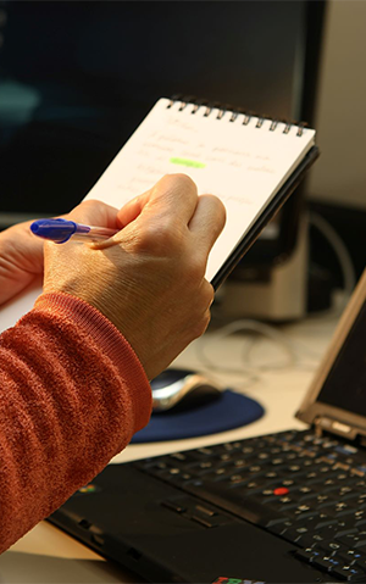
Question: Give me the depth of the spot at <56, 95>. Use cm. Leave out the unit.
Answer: 102.0

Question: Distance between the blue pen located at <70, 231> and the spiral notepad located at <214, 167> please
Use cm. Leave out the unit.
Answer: 15.9

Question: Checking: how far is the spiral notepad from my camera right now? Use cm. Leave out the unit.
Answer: 75.7

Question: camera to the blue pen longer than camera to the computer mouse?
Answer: no

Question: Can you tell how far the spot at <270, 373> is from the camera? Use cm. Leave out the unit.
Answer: 111.5

